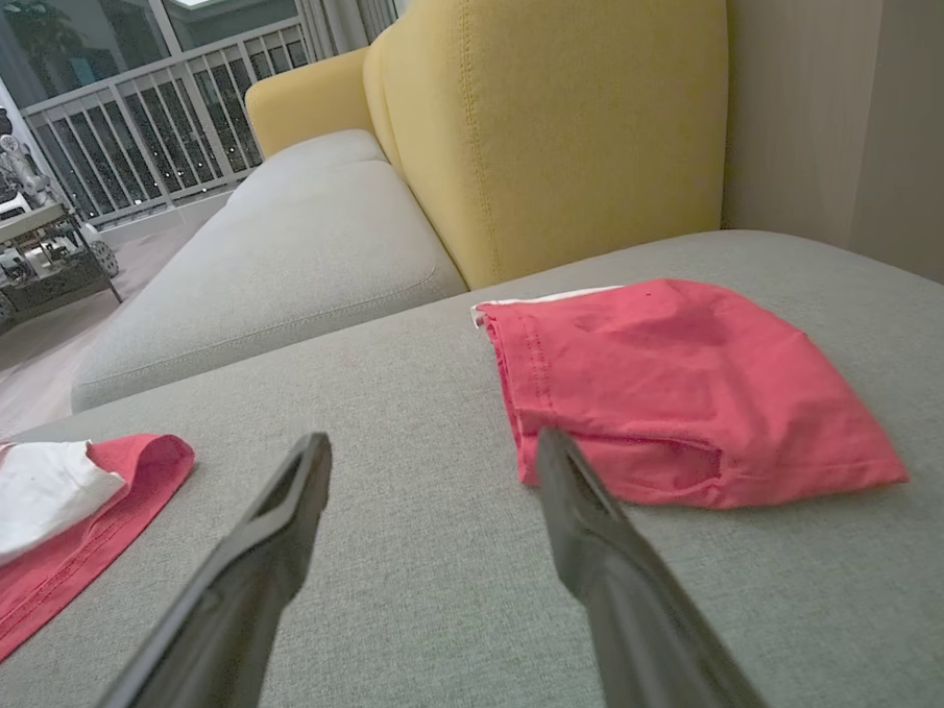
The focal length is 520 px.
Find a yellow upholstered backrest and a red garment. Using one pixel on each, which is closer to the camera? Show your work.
Yellow upholstered backrest: at (547, 86), depth ≈ 51.0 cm
Red garment: at (713, 416), depth ≈ 21.9 cm
Compare the depths: 21.9 < 51.0
Answer: red garment
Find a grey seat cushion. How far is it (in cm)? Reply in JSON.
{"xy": [895, 599], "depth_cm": 17.6}
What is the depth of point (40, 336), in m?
2.196
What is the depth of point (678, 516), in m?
0.221
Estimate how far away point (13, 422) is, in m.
1.492
